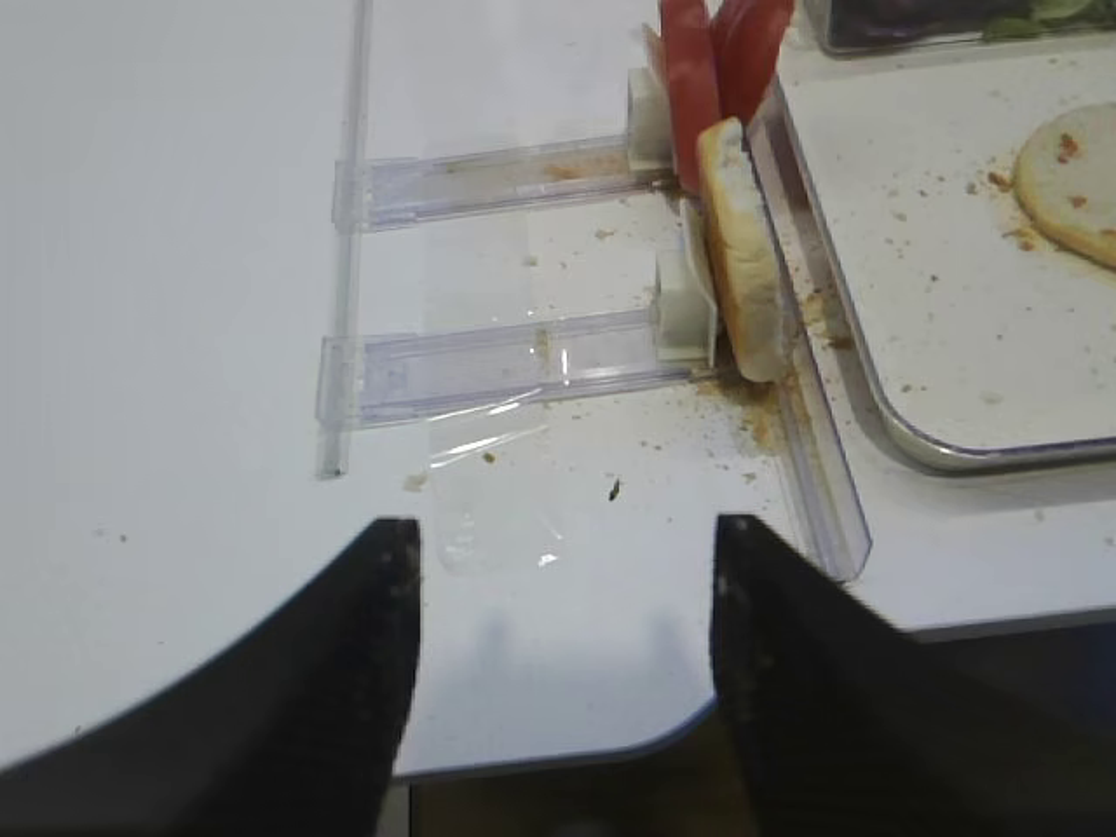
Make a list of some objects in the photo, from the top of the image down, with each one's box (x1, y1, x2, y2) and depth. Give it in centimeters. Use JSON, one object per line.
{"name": "red plastic piece", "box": [659, 0, 722, 194], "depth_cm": 31.9}
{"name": "red plastic piece", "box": [711, 0, 793, 126], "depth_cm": 32.5}
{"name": "clear acrylic rack", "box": [317, 30, 870, 581], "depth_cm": 33.7}
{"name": "bread slice", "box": [1013, 103, 1116, 269], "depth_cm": 34.7}
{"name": "bread slice", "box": [698, 117, 786, 382], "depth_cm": 25.3}

